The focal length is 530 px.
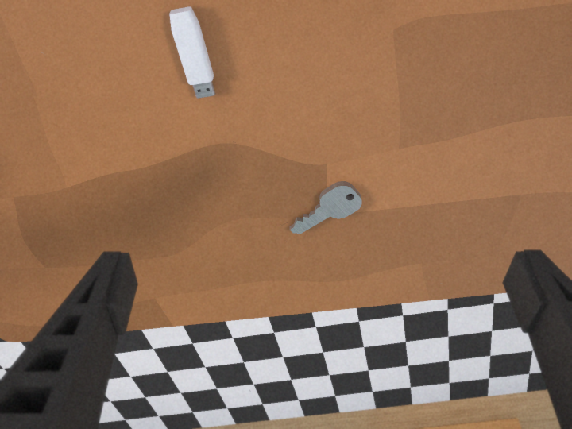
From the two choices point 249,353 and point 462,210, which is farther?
point 249,353

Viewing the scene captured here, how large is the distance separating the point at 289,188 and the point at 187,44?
84 millimetres

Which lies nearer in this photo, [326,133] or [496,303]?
[326,133]

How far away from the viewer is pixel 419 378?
1.169 feet

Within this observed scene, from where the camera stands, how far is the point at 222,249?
0.28m

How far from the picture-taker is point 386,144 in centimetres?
23.6

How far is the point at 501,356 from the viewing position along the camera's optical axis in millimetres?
340

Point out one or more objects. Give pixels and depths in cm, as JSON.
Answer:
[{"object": "plug", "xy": [192, 51], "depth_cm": 20.1}, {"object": "key", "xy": [330, 206], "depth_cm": 25.4}]

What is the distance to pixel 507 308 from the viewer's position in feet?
1.01

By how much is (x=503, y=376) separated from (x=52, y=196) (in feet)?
0.99

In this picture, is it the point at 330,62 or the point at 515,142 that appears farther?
the point at 515,142

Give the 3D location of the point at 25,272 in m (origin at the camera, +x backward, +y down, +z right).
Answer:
(-0.289, 0.032, -0.143)

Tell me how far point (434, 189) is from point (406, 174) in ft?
0.06

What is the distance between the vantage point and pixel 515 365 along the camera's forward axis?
0.35m

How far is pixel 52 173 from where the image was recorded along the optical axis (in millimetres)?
246

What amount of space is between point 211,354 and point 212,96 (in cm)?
18.4

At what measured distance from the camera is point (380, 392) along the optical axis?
1.204ft

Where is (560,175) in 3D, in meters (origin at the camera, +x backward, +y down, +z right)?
(-0.247, -0.018, 0.129)
